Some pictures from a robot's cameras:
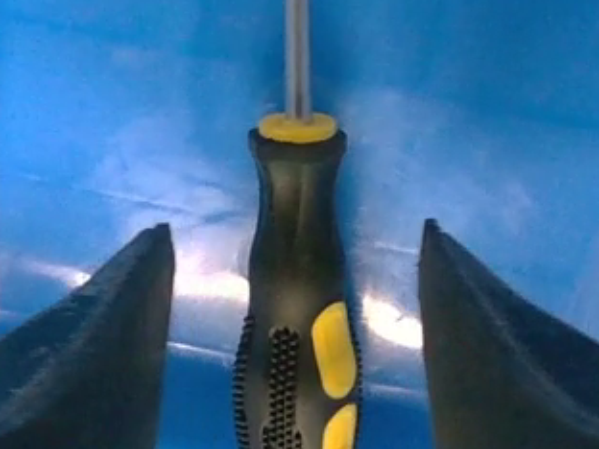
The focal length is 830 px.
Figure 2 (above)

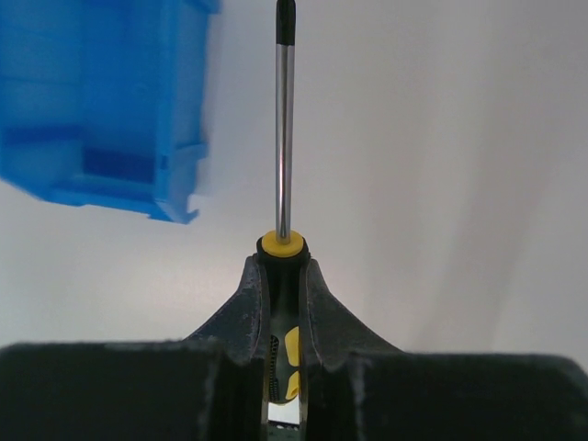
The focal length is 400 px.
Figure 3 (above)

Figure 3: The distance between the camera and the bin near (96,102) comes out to 40.4 cm.
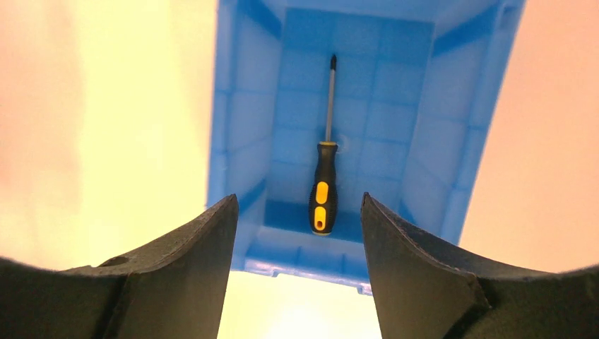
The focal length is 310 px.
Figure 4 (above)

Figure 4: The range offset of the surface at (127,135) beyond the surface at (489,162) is 4.0 cm.
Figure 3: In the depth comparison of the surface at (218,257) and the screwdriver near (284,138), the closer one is the screwdriver near (284,138).
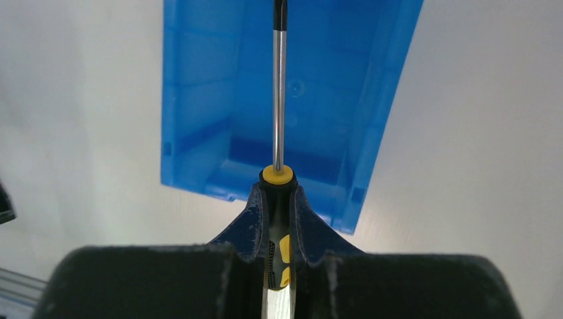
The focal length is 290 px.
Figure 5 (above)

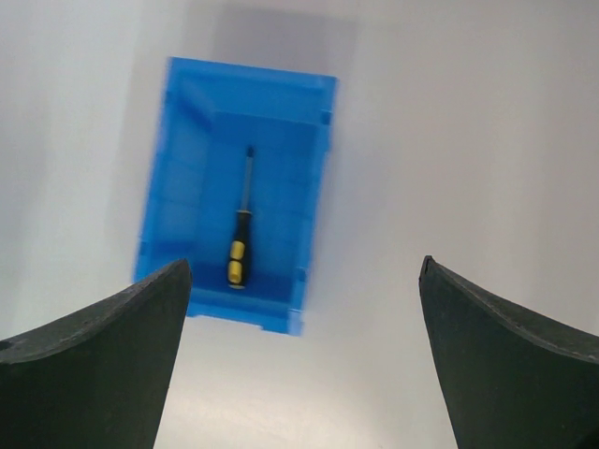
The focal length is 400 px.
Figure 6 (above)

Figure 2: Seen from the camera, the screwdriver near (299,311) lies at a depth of 15.6 cm.
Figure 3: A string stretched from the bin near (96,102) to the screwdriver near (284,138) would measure 35.8 cm.
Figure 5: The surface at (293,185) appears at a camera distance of 13.2 cm.
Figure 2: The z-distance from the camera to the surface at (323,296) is 15.7 cm.
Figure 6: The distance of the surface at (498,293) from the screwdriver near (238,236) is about 29.0 cm.
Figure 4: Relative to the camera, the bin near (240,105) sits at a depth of 19.4 cm.
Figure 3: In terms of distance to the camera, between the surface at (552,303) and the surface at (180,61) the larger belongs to the surface at (552,303).
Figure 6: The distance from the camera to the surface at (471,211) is 43.8 cm.
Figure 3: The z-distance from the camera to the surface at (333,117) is 39.1 cm.
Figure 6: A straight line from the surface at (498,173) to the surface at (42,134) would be 53.0 cm long.
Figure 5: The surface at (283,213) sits 10.3 cm from the camera.
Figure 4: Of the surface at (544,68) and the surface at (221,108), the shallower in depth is the surface at (221,108).
